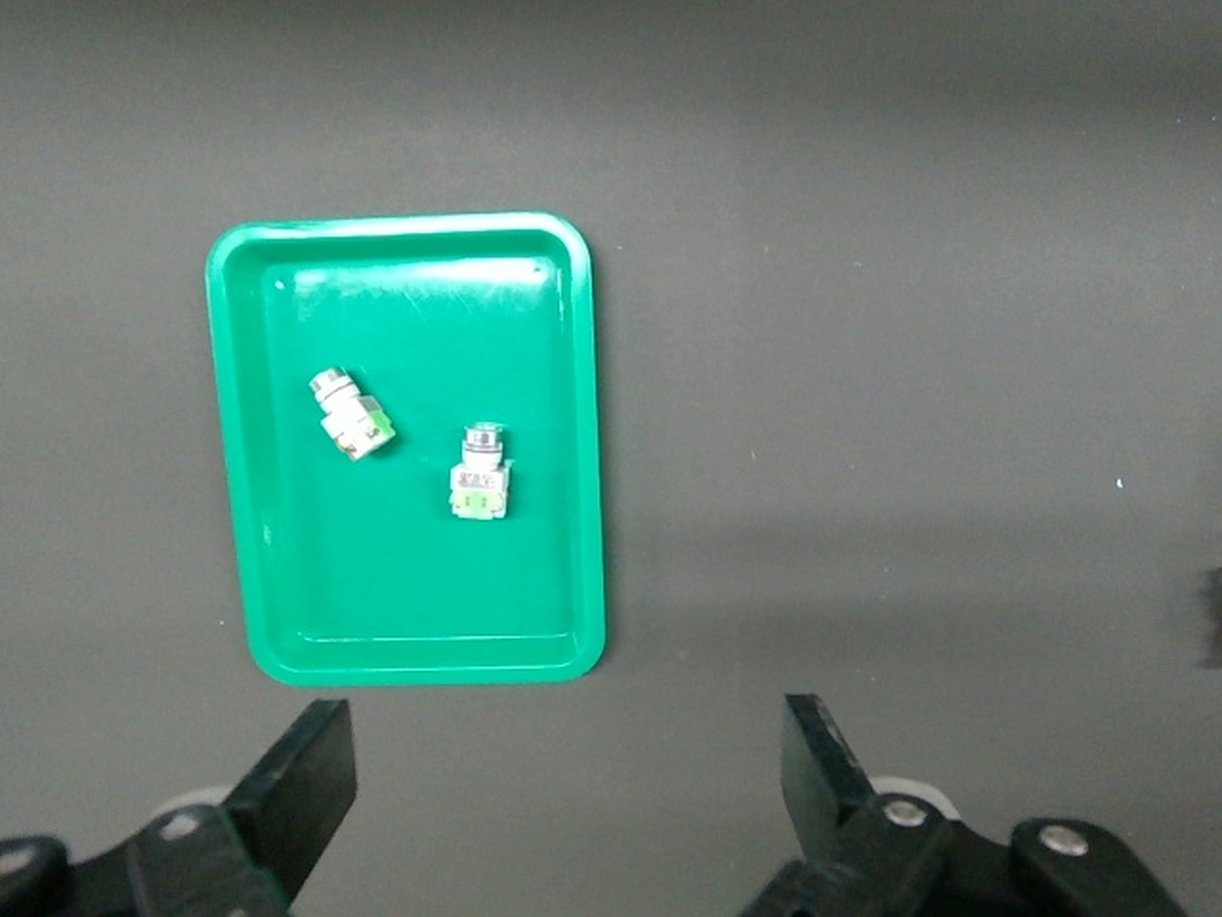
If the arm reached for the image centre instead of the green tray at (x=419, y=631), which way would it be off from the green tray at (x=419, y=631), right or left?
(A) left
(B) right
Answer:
B
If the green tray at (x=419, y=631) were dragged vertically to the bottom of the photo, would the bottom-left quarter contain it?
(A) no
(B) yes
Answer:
B
